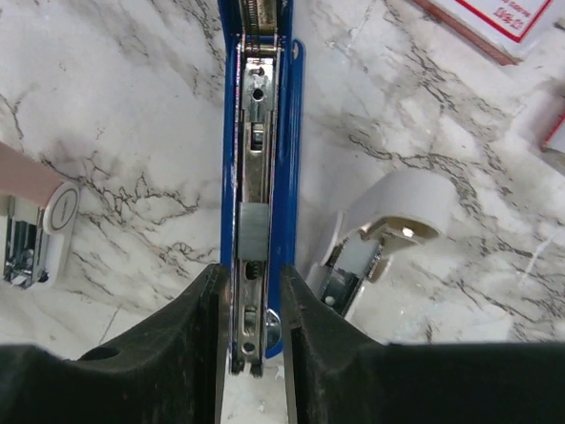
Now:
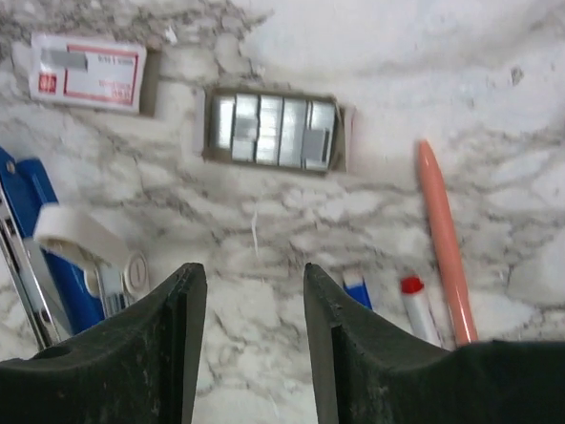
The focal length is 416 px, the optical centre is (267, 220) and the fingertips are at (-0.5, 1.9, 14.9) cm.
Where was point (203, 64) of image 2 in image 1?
out of view
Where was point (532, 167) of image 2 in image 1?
out of view
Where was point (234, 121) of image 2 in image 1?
out of view
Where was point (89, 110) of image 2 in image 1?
[416, 7]
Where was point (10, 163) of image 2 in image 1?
[296, 46]
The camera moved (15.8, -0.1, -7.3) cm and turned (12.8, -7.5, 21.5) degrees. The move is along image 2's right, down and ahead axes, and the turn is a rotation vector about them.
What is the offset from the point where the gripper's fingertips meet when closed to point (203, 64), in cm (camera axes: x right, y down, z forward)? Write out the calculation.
Match in image 1: out of view, so can't triangulate
Depth by eye ≈ 23.2 cm
Right of the camera = (x − centre x) × depth ÷ focal length = (203 − 267) × 23.2 ÷ 416 = -3.6 cm
Down from the camera = (y − centre y) × depth ÷ focal length = (64 − 220) × 23.2 ÷ 416 = -8.7 cm
From the fingertips = (right, down, depth) − fingertips = (-3.6, -8.7, 23.2) − (-0.5, 1.9, 14.9) = (-3.1, -10.6, 8.3) cm
Between the fingers? no
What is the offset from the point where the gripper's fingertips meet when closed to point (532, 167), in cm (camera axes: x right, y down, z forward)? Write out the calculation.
Match in image 1: out of view, so can't triangulate
Depth by eye ≈ 21.5 cm
Right of the camera = (x − centre x) × depth ÷ focal length = (532 − 267) × 21.5 ÷ 416 = 13.7 cm
Down from the camera = (y − centre y) × depth ÷ focal length = (167 − 220) × 21.5 ÷ 416 = -2.7 cm
From the fingertips = (right, down, depth) − fingertips = (13.7, -2.7, 21.5) − (-0.5, 1.9, 14.9) = (14.2, -4.6, 6.6) cm
Between the fingers? no
